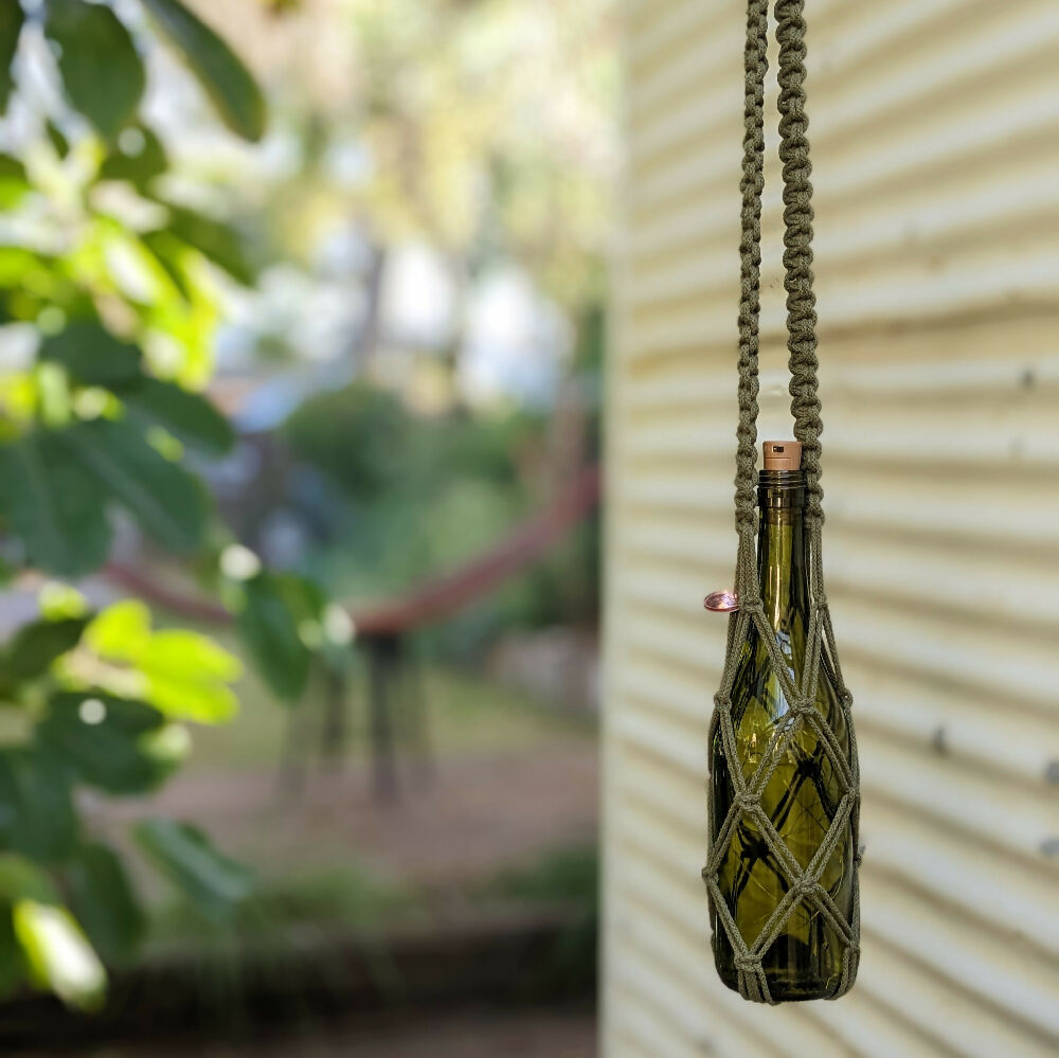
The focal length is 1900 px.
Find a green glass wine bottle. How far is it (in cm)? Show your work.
Location: (791, 776)
Endpoints: (783, 442), (783, 1001)
Size in pixels = 1001 - 442 = 559 px
Physical size ≈ 30.2 cm
Distance from the camera = focal length · physical size / size in pixels = 1900 · 30.2 / 559 = 102.6 cm
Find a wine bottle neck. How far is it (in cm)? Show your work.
Location: (783, 547)
Endpoints: (781, 472), (785, 625)
Size in pixels = √((785 - 781)² + (625 - 472)²) = 153 px
Physical size ≈ 8.3 cm
Distance from the camera = focal length · physical size / size in pixels = 1900 · 8.3 / 153 = 103.1 cm
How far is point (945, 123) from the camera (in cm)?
123.3
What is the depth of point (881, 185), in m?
1.30
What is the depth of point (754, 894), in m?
1.02
